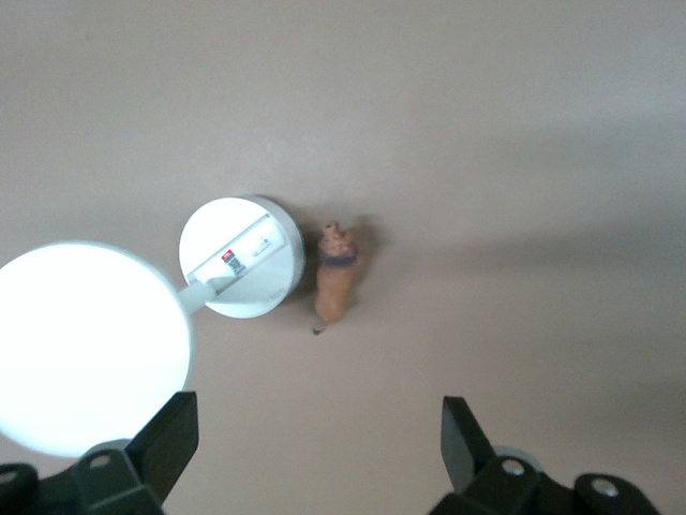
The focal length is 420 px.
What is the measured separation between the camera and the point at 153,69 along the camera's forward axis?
0.401 m

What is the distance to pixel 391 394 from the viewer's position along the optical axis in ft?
1.430

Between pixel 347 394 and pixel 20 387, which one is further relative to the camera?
pixel 347 394

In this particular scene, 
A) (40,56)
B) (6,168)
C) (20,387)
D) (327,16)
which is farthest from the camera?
(6,168)

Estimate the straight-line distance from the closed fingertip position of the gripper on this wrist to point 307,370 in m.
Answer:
0.291

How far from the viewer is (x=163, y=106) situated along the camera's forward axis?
408 millimetres

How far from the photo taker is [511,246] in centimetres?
37.9

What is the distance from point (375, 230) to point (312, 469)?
0.944ft

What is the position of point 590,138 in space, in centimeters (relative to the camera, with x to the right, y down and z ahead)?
(20.5, -10.4, 34.7)

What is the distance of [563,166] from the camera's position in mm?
356

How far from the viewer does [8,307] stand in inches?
8.34

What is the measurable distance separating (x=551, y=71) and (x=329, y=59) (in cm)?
18.9

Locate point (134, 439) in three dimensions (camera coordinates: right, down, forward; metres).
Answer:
(-0.060, 0.050, 0.117)

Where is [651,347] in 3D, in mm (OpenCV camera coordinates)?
(280, 78, 378)

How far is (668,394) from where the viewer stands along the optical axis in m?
0.384

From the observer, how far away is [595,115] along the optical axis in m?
0.343

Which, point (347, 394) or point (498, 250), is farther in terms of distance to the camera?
point (347, 394)

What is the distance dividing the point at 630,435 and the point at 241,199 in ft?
1.426

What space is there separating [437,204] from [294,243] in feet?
0.454

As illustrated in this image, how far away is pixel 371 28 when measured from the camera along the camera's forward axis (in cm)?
35.9

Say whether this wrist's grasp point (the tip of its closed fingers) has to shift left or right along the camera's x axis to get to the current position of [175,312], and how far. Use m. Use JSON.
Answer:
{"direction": "left", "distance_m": 0.083}

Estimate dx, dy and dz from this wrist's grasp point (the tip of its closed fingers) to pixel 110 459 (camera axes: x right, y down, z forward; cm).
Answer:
(-5.0, -1.2, -5.9)

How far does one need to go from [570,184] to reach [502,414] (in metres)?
0.233

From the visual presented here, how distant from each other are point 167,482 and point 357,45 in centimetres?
35.7

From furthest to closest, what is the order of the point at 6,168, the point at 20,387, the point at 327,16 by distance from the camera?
the point at 6,168, the point at 327,16, the point at 20,387

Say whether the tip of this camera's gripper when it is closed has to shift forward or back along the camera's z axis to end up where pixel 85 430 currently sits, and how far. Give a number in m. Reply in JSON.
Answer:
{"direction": "forward", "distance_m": 0.062}

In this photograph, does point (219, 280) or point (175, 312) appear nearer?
point (175, 312)
